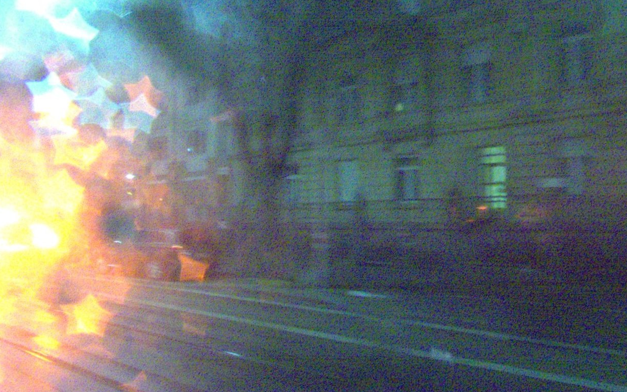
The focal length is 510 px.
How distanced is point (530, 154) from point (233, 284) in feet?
38.4

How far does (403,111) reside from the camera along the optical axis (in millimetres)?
23396

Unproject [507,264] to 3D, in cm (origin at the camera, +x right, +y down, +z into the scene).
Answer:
(478, 164, 1268)

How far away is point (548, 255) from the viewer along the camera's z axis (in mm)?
12175

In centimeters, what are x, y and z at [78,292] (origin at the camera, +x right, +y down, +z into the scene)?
(-515, 205, 1087)

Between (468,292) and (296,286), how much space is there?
3.61m

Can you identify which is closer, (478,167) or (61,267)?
(61,267)

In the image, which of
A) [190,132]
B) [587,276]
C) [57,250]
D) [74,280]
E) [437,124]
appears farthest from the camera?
[190,132]

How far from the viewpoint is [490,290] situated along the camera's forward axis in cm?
1056

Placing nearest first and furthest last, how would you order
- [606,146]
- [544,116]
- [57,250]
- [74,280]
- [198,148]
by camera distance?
[57,250], [74,280], [606,146], [544,116], [198,148]

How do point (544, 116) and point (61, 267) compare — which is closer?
point (61, 267)

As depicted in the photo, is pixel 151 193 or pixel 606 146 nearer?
pixel 606 146

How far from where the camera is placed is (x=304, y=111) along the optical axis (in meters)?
24.6

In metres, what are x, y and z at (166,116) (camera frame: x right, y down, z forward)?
(-9.32, -4.89, 32.05)

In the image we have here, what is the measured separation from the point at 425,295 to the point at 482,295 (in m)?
1.08

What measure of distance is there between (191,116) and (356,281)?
21254 millimetres

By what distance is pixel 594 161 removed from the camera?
16.8 metres

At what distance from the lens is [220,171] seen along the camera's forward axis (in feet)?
93.4

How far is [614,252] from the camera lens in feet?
42.5

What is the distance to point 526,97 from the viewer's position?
59.4 ft

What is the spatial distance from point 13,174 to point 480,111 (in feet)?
146

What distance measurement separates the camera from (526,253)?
15096 millimetres

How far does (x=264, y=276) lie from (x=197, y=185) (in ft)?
56.3
